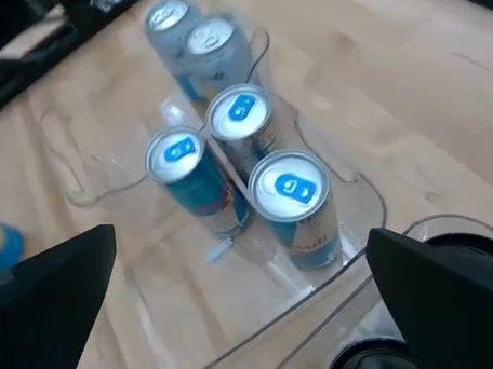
Tell me how far the end effector's fingertips are from the silver-topped soda can at (241, 115).
(A) 3.4 cm (B) 9.8 cm (C) 16.6 cm (D) 5.7 cm
Answer: C
